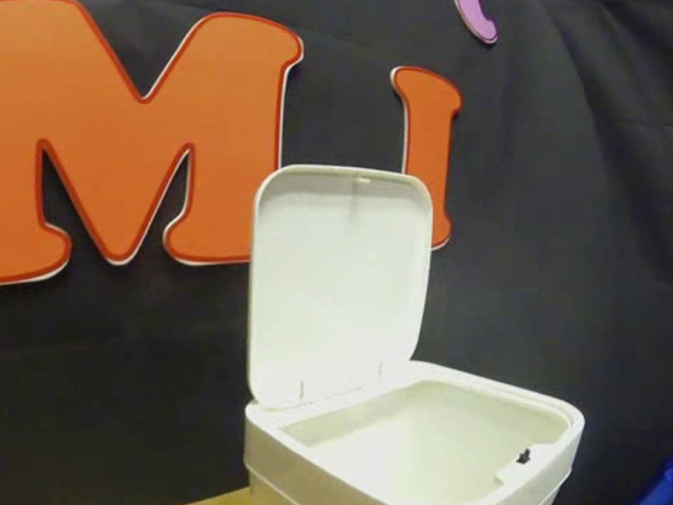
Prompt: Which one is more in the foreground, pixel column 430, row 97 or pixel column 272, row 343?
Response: Pixel column 272, row 343

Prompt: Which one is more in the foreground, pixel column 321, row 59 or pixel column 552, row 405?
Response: Pixel column 552, row 405

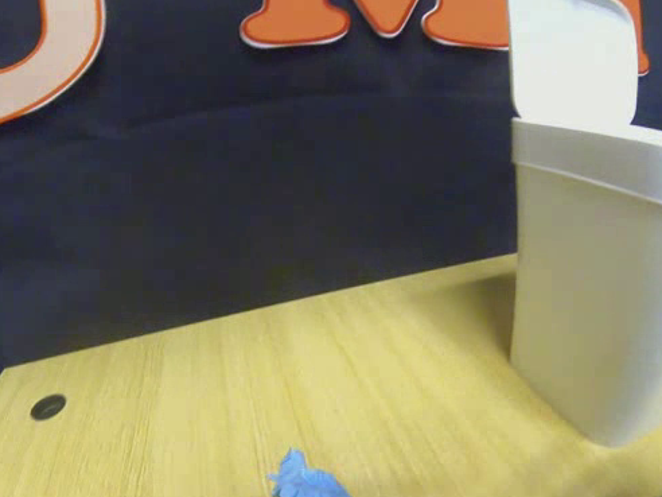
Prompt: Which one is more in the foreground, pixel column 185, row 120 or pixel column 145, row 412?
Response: Pixel column 145, row 412

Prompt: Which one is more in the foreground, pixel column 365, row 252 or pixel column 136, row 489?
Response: Pixel column 136, row 489

